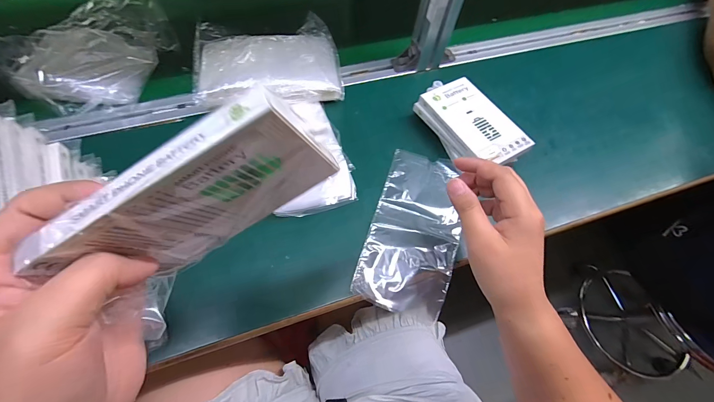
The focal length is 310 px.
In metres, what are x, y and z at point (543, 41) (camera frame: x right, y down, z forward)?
(0.334, -0.286, 0.550)

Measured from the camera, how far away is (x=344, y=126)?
0.42 meters

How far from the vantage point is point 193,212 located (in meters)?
0.15

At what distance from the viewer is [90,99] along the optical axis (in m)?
0.40

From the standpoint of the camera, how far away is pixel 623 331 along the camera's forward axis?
0.93 metres

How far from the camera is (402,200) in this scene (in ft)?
1.22

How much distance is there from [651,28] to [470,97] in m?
0.46

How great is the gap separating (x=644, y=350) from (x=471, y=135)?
112.1 centimetres

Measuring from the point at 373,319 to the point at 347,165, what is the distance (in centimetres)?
22.0

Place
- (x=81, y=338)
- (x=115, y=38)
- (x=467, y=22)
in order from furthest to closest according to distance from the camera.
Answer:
(x=467, y=22) > (x=115, y=38) > (x=81, y=338)

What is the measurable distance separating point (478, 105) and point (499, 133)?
4.9 centimetres

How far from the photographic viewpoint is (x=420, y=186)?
0.38 m

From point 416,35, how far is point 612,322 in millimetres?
1050

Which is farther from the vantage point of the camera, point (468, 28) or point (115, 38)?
point (468, 28)

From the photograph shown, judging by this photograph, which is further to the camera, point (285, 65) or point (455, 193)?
point (285, 65)

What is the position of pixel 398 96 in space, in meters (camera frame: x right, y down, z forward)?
(0.061, -0.155, 0.453)

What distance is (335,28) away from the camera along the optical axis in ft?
2.39

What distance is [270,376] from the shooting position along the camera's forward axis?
385 millimetres

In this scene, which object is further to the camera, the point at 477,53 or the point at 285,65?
the point at 477,53

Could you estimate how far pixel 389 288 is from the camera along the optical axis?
32.6cm

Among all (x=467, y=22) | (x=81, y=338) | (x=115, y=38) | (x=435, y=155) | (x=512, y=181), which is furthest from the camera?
(x=467, y=22)

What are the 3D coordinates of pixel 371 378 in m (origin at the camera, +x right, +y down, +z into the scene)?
(0.018, 0.229, 0.397)

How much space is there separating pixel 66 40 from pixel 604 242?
4.600ft
